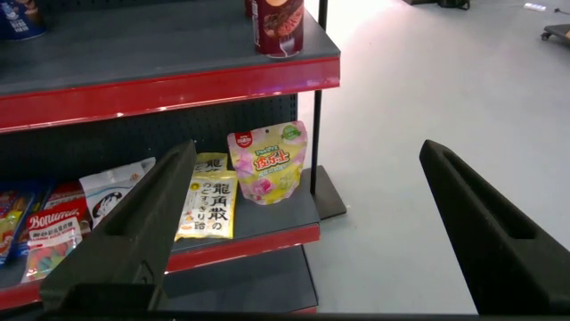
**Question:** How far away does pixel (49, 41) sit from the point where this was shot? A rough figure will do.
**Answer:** Approximately 17 inches

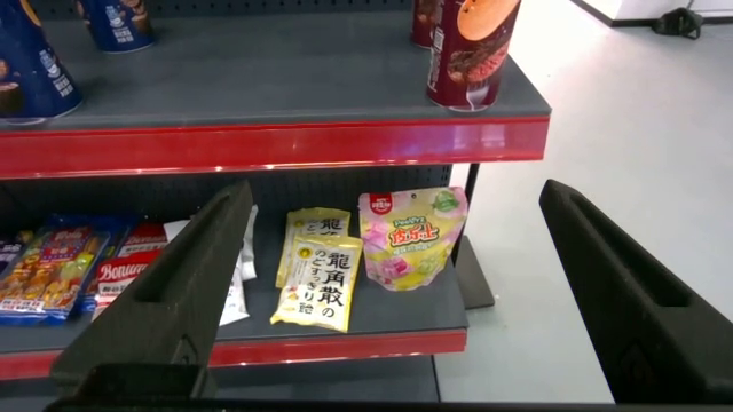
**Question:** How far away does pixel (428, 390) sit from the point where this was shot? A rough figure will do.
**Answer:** Approximately 38 inches

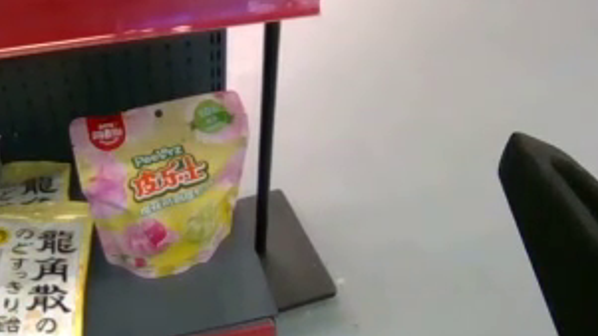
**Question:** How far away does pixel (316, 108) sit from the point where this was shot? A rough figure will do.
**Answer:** Approximately 67 inches

